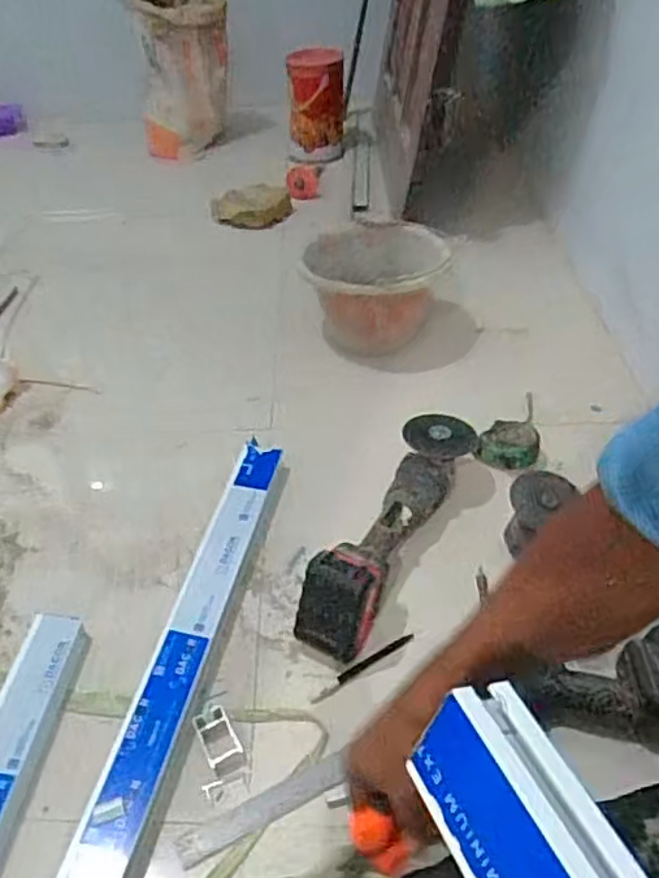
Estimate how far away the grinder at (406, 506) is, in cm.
94.7
